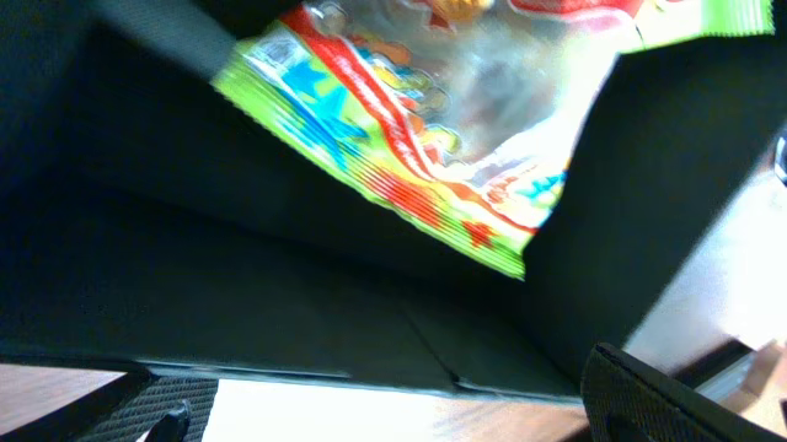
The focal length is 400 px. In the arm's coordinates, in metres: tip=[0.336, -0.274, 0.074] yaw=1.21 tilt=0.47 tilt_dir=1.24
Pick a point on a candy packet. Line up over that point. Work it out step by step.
Candy packet: pixel (427, 93)
Going straight down, the gripper lands at: (301, 226)
Gap right in the image ~ 0.041 m
Gap up in the image ~ 0.054 m
Image right, in the arm's axes = (cos(yaw), sin(yaw)) = (cos(1.21), sin(1.21)) = (0.353, 0.936)
Image up, in the arm's axes = (-sin(yaw), cos(yaw)) = (-0.936, 0.353)
Move = gap right * image right + gap up * image up = 0.041 * (0.353, 0.936) + 0.054 * (-0.936, 0.353) = (-0.036, 0.057) m
Target = tip + move = (0.336, -0.274) + (-0.036, 0.057) = (0.300, -0.217) m
Length of the move = sqrt((-0.036)**2 + 0.057**2) = 0.067 m
Lined up before the move (within 0.02 m)? 0.067 >= 0.02, so no
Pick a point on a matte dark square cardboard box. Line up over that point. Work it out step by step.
Matte dark square cardboard box: pixel (176, 192)
Going straight down, the gripper lands at: (301, 226)
Gap right in the image ~ -0.041 m
Gap up in the image ~ 0.022 m
Image right, in the arm's axes = (cos(yaw), sin(yaw)) = (cos(1.21), sin(1.21)) = (0.353, 0.936)
Image up, in the arm's axes = (-sin(yaw), cos(yaw)) = (-0.936, 0.353)
Move = gap right * image right + gap up * image up = -0.041 * (0.353, 0.936) + 0.022 * (-0.936, 0.353) = (-0.035, -0.031) m
Target = tip + move = (0.336, -0.274) + (-0.035, -0.031) = (0.301, -0.305) m
Length of the move = sqrt((-0.035)**2 + (-0.031)**2) = 0.047 m
Lined up before the move (within 0.02 m)? 0.047 >= 0.02, so no
